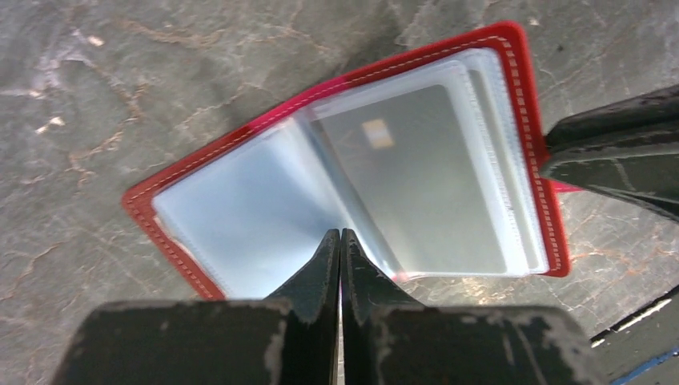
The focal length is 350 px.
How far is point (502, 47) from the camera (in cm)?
9.2
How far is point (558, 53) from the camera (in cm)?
15.2
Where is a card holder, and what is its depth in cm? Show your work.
Position in the image: (397, 156)
Opposite edges: (142, 226), (545, 146)
Apparent span = √((545 - 142)² + (226 - 146)²) = 411 px
Actual span ≈ 14.9 cm
Distance = focal length · actual span / apparent span = 350 · 14.9 / 411 = 12.7 cm
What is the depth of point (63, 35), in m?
0.110
